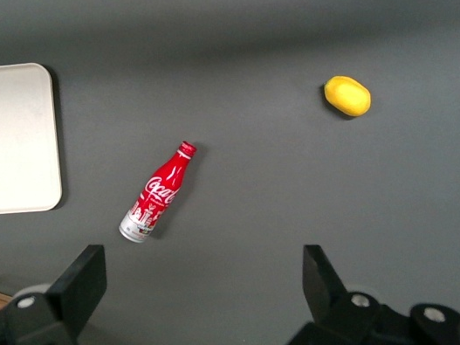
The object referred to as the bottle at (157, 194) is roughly 19 cm long.
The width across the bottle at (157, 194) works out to 5 cm.
